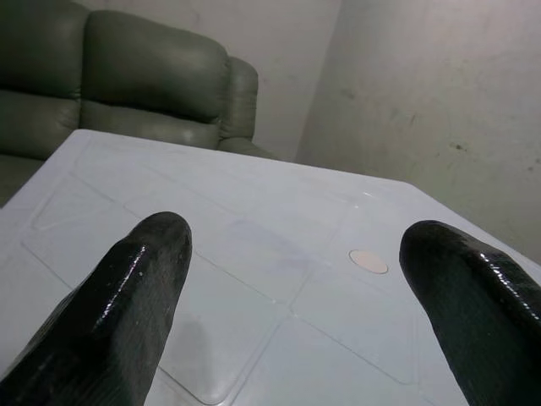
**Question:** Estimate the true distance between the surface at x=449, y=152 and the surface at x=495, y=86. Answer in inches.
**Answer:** 8.5 in

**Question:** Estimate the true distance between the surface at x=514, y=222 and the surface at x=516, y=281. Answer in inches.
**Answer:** 38.6 in

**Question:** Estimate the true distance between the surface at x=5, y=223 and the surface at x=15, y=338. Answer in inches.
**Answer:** 5.7 in

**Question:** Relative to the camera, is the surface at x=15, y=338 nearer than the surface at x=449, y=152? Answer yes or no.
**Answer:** Yes

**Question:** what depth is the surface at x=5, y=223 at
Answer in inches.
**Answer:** 11.7 in

